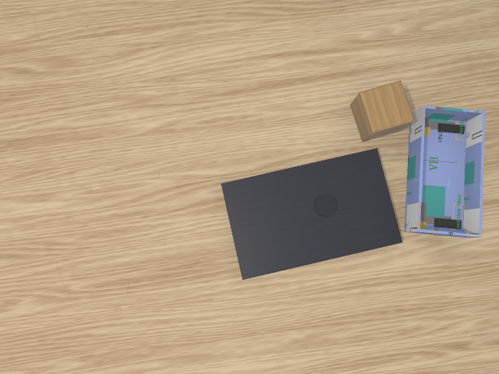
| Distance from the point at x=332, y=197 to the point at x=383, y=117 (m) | 0.095 |
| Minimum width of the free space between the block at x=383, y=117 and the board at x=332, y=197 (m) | 0.011 |
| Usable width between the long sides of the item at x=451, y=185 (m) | 0.057 |
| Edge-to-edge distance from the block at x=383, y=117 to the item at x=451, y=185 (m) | 0.010 |
